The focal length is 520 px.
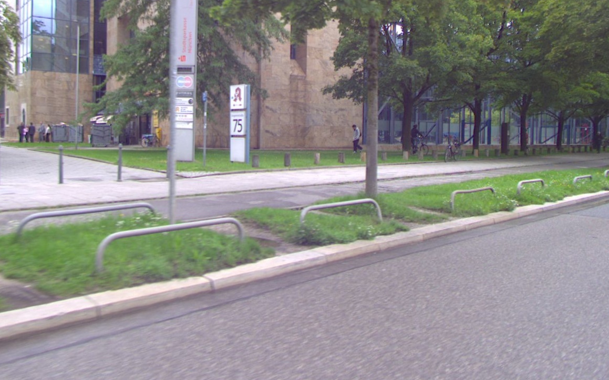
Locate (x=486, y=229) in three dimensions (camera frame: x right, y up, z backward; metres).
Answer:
(2.95, -0.59, -9.09)

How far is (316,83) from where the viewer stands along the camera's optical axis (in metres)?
36.5

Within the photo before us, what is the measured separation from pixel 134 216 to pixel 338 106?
3227cm

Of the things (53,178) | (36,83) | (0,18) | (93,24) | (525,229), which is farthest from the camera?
(93,24)

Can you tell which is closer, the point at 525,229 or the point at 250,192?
the point at 525,229

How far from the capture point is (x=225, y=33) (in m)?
27.9

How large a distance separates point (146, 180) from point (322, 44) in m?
26.2

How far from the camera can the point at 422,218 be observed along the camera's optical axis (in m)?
9.06

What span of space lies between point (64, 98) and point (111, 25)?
25.2 feet

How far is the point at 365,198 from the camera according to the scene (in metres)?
9.78

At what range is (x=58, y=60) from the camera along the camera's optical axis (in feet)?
150

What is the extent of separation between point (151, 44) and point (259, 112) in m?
11.4

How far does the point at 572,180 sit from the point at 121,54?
18.8 meters

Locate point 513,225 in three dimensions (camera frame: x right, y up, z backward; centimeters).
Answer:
(351, -56, -944)

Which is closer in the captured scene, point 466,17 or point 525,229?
point 525,229

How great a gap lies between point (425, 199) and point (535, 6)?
2552 centimetres

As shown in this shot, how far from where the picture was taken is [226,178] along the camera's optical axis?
13.9m

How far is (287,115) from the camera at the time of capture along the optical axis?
115ft

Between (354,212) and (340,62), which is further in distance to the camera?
(340,62)

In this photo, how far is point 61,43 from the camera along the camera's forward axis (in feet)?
146

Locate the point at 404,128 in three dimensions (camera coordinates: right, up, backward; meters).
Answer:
(4.88, 2.92, -26.15)

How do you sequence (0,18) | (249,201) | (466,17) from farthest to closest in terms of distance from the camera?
(466,17)
(0,18)
(249,201)

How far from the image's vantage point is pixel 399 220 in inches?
319
